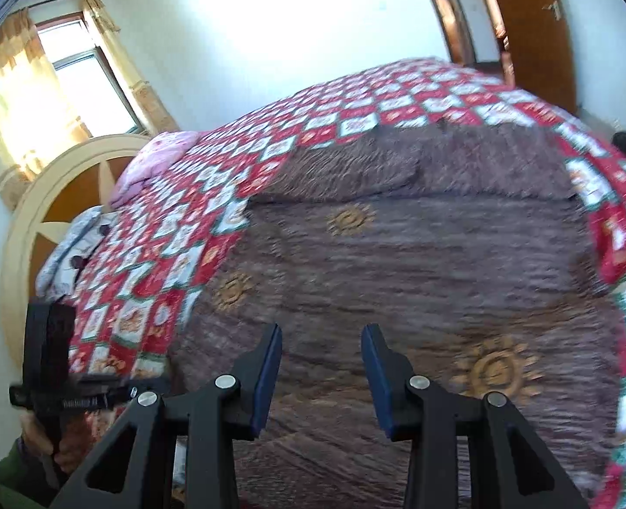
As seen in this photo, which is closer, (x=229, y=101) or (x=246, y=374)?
(x=246, y=374)

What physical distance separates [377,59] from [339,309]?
2.40 metres

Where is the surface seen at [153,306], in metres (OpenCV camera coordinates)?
(-0.247, 0.079, 0.355)

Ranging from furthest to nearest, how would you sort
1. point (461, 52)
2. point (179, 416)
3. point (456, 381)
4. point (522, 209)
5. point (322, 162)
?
1. point (461, 52)
2. point (322, 162)
3. point (522, 209)
4. point (456, 381)
5. point (179, 416)

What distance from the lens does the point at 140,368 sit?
284mm

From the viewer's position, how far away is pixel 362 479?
109 millimetres

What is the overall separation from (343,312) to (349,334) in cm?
2.1

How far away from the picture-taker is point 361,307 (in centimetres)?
21.5

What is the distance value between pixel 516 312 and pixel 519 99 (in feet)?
1.75

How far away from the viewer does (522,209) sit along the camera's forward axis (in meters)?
0.20

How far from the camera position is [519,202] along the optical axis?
205mm

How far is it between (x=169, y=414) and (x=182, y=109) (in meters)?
2.85

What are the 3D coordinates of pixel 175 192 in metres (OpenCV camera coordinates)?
(-0.445, -0.203, 0.768)

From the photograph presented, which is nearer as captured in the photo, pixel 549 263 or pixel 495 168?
pixel 549 263

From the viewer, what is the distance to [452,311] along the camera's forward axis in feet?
0.58

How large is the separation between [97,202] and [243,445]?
5.635 ft

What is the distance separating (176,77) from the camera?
77.74 inches

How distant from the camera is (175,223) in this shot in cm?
56.3

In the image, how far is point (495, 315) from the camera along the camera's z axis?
153 millimetres

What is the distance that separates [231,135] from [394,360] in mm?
1178

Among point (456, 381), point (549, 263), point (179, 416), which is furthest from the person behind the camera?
point (549, 263)

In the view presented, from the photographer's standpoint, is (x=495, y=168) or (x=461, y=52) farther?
(x=461, y=52)

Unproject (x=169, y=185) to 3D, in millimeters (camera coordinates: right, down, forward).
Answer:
(-572, -279, 933)
